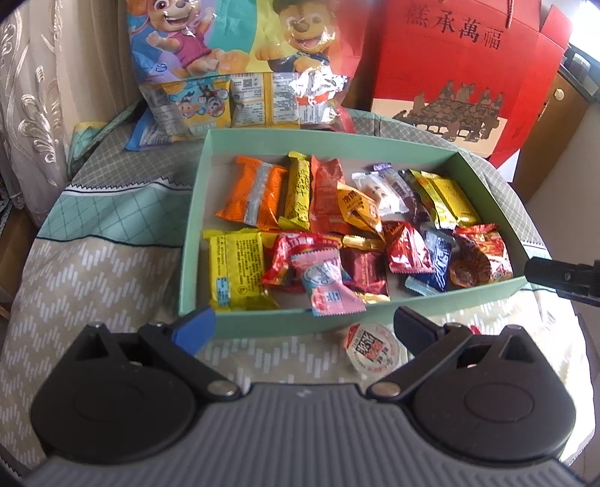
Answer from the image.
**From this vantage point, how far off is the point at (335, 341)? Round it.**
23 centimetres

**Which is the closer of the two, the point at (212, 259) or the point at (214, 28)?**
the point at (212, 259)

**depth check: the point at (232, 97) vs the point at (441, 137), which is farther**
the point at (441, 137)

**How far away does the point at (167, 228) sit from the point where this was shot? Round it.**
28 centimetres

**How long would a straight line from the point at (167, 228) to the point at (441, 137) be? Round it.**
56 centimetres

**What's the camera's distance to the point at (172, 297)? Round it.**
23 centimetres

